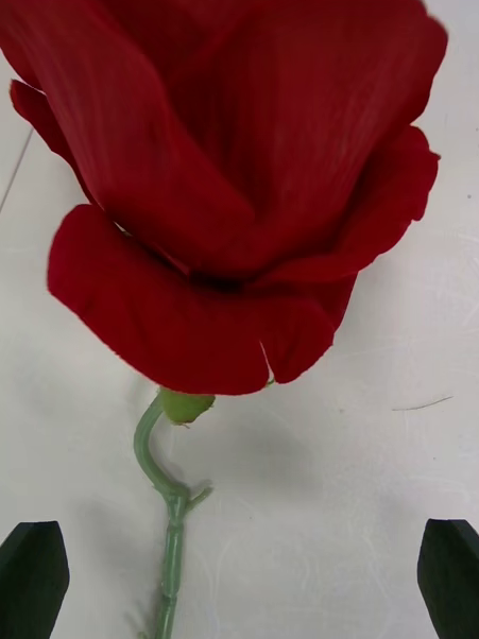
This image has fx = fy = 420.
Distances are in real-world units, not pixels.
1. Distance between pixel (x=242, y=456) and pixel (x=442, y=242) please
8 centimetres
2. Which lies at the greater depth: pixel (x=319, y=520) or pixel (x=422, y=125)?
Pixel (x=319, y=520)
3. Tell me the distance between the camera and pixel (x=442, y=242).
11 centimetres
